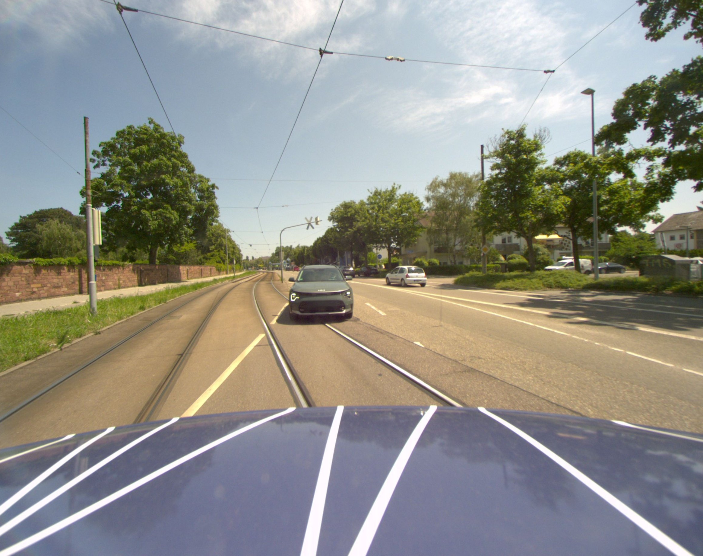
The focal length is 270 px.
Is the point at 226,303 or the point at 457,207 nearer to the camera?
the point at 226,303

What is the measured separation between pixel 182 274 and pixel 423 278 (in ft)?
103

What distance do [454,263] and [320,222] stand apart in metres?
19.0

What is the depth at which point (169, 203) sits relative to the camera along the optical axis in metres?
25.1

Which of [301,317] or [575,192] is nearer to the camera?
[301,317]

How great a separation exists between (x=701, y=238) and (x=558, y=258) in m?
35.1

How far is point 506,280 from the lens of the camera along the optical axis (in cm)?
1776

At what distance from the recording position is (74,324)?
7480 millimetres

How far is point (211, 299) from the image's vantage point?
583 inches

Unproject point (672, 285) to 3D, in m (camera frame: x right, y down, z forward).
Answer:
(13.59, 0.32, 12.22)

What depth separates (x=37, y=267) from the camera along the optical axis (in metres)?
13.0

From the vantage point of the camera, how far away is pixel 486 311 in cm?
934

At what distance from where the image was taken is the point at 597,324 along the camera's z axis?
730 cm

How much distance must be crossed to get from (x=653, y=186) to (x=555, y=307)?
8.27 metres

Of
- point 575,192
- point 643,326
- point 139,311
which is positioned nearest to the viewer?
point 643,326

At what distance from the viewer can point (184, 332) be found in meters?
7.21

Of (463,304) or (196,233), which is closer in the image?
(463,304)

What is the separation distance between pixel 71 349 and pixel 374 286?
16.7 meters

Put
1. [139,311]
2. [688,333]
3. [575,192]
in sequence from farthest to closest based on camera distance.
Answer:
[575,192] → [139,311] → [688,333]

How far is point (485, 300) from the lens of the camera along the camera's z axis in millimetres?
12260

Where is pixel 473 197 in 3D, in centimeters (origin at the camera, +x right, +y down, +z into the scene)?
(1401, -927, 3191)

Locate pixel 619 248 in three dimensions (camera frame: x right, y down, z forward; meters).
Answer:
(44.47, -5.03, 47.44)

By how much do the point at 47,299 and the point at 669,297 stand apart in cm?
2850
